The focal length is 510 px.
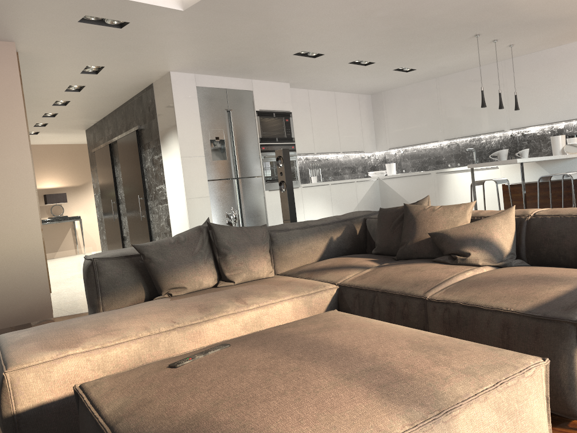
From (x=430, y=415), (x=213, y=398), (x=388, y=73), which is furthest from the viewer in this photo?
(x=388, y=73)

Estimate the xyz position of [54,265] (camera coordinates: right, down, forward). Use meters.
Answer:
(-4.38, 0.91, 10.11)

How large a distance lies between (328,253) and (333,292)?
2.70 ft

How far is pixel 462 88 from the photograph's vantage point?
25.2ft

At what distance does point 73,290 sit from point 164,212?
1442 millimetres

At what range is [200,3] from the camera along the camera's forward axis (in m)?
4.16

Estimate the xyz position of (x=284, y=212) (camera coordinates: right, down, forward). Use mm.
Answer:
(-29, -31, 4176)

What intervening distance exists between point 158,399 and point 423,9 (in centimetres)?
440

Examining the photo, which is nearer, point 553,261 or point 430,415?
point 430,415

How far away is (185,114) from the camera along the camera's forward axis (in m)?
6.35

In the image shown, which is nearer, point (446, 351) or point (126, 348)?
point (446, 351)

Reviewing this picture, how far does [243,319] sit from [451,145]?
6772mm

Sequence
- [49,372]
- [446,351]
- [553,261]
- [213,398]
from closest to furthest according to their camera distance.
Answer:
[213,398] < [446,351] < [49,372] < [553,261]

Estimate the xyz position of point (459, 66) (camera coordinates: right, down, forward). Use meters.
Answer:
(2.55, -2.25, 7.33)

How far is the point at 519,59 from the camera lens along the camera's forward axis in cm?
696

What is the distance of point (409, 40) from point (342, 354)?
16.5 ft

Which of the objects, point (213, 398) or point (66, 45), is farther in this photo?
point (66, 45)

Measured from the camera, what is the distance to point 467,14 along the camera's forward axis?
491 cm

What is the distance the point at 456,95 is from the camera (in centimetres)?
778

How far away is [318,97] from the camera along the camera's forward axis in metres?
8.22

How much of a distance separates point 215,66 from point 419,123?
12.4 feet

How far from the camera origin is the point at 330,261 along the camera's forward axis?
329 centimetres

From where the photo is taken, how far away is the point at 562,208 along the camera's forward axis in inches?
100
